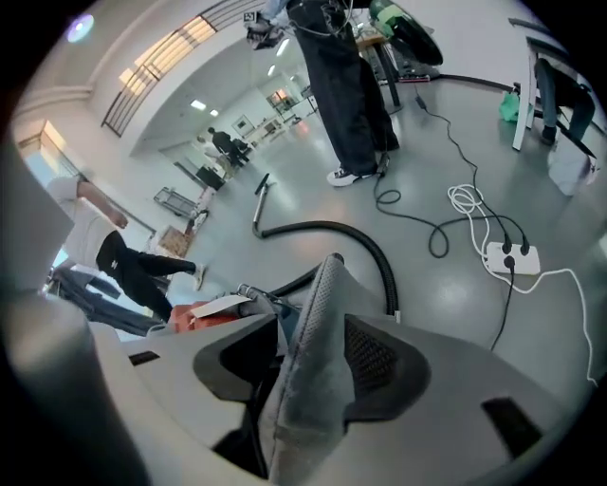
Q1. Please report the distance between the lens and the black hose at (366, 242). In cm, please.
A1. About 49 cm.

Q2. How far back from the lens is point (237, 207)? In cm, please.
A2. About 153 cm.

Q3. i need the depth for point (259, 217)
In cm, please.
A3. About 106 cm.

